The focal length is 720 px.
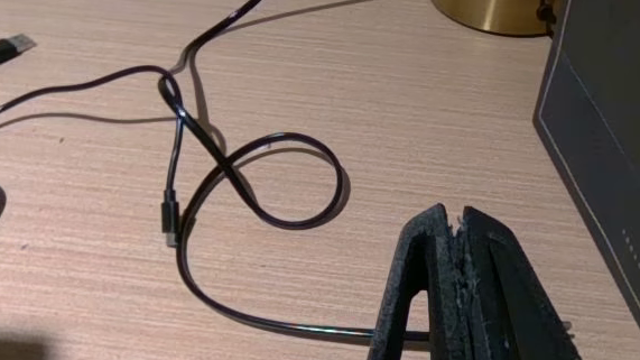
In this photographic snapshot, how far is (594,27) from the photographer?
35.5cm

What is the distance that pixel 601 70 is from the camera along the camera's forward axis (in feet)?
1.152

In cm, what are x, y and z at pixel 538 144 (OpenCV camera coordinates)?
(13.3, -2.2, 43.3)

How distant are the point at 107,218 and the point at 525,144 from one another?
0.243m

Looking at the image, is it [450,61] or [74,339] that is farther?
[450,61]

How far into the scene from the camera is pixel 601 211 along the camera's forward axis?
0.364m

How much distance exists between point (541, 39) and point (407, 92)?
0.120 m

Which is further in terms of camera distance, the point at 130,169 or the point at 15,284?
the point at 130,169

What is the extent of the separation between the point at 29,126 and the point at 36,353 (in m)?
0.169

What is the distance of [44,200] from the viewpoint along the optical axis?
0.405m

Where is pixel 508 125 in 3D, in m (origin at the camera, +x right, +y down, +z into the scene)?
(0.118, -0.034, 0.448)

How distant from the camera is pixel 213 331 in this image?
1.108 feet

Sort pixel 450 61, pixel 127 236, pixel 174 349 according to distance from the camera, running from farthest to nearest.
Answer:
pixel 450 61
pixel 127 236
pixel 174 349

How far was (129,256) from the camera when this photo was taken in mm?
373

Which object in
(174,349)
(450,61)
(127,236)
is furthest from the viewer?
(450,61)

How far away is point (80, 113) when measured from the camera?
0.459 m

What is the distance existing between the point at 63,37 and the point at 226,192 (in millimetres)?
195

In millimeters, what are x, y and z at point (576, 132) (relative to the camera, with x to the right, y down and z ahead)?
(140, -26, 386)

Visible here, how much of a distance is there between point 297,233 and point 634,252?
0.170 metres

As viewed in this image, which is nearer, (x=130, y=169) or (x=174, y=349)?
(x=174, y=349)

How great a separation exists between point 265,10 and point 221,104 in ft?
0.370

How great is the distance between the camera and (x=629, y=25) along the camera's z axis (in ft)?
1.049

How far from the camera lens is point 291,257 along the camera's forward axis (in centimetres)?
37.0
